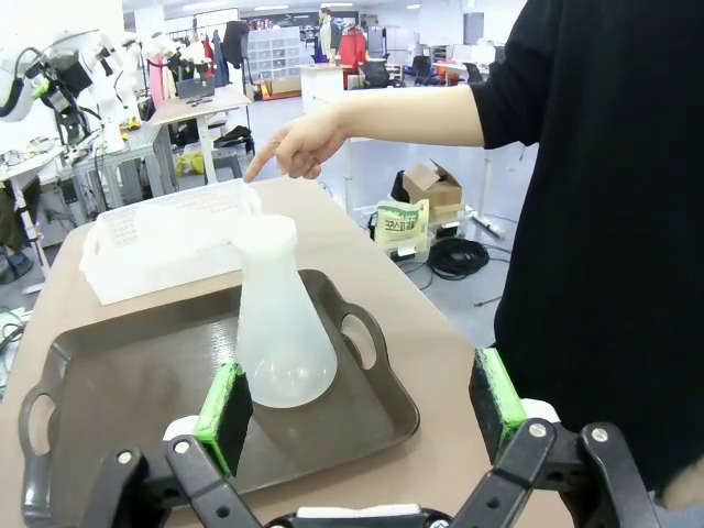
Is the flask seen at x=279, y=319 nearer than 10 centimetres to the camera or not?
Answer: nope
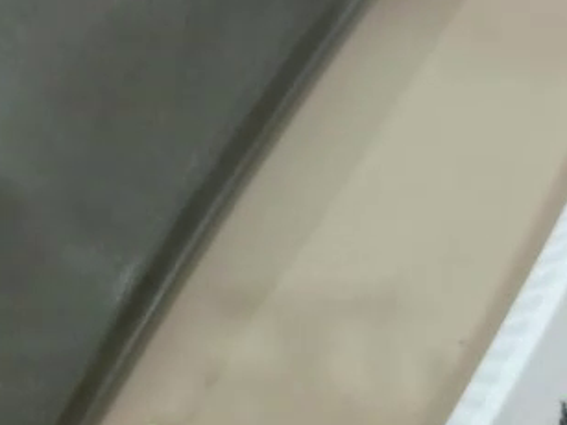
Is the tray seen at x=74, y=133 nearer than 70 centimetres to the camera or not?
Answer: yep
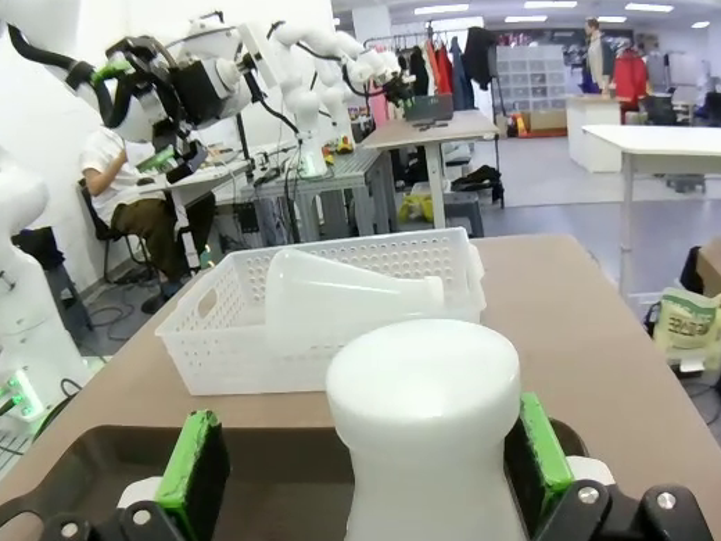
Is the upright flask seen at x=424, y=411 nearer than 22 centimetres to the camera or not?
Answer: yep
